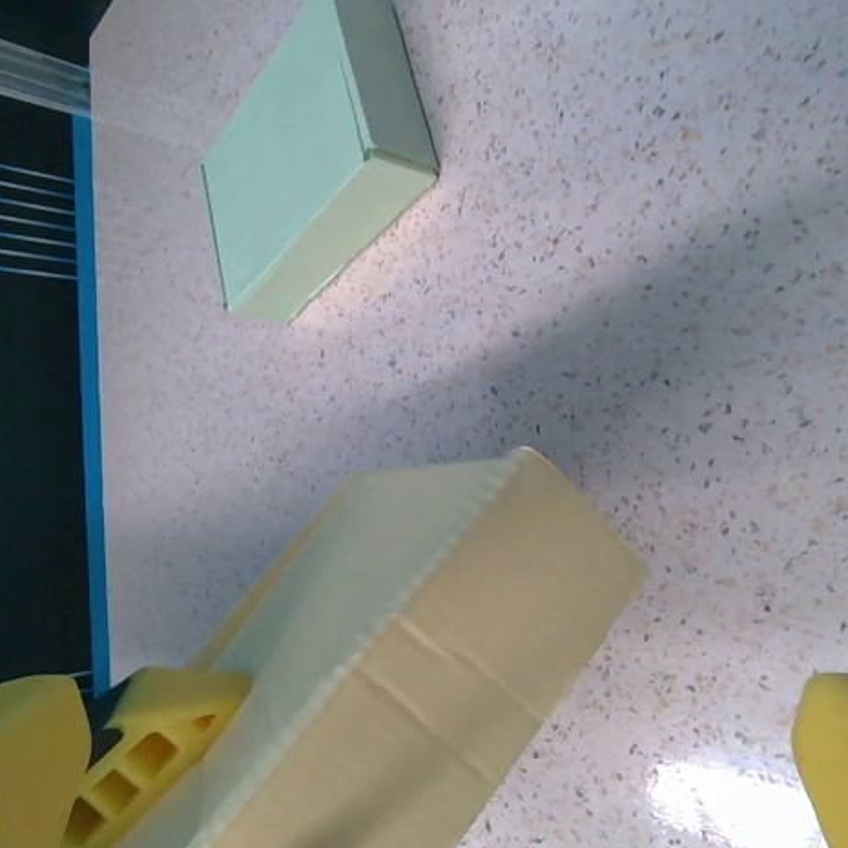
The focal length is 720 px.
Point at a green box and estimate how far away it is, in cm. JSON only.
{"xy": [321, 155], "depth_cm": 33.6}
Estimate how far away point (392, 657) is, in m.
0.130
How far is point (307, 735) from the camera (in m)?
0.126
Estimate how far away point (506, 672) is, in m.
0.138
